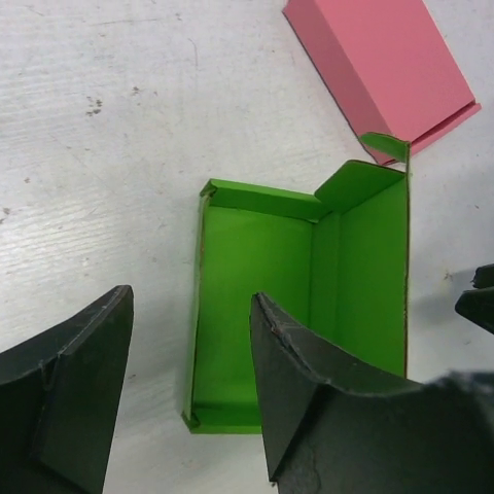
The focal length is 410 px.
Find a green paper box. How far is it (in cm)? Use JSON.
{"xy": [325, 252], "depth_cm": 23.9}
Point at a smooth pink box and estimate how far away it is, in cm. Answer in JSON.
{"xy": [381, 56], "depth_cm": 25.7}
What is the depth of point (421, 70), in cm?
26.6
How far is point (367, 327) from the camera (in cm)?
18.9
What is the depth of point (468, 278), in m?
0.291
